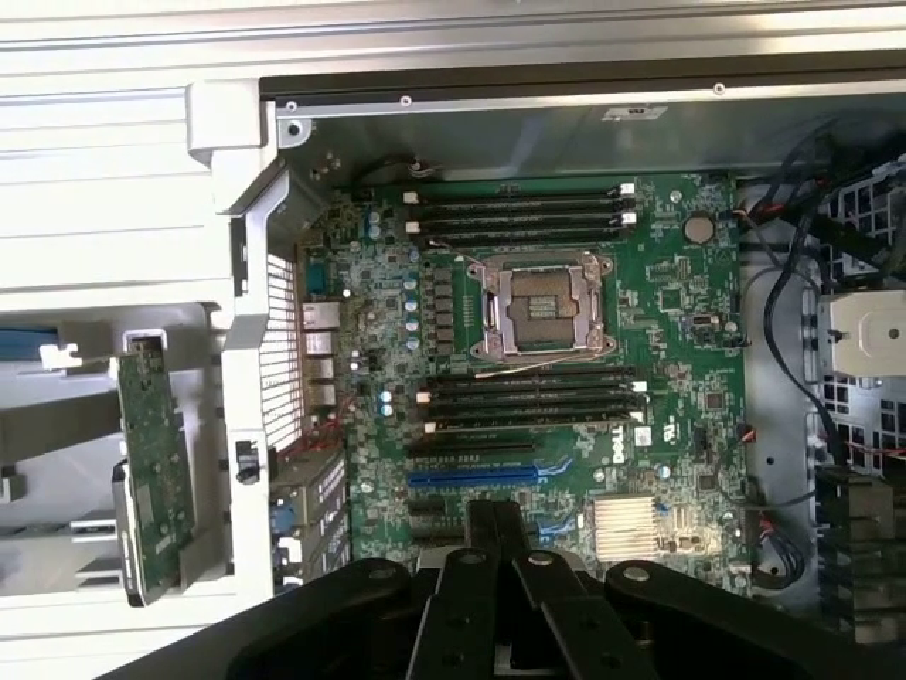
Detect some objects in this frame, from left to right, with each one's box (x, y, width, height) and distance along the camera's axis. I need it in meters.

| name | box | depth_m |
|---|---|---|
| green circuit board | [300, 174, 450, 420] | 0.389 |
| black cable | [350, 154, 86, 33] | 0.362 |
| silver CPU socket | [467, 251, 149, 112] | 0.390 |
| silver heatsink | [593, 494, 64, 68] | 0.391 |
| black cable | [740, 242, 101, 53] | 0.389 |
| black cable | [763, 200, 84, 265] | 0.380 |

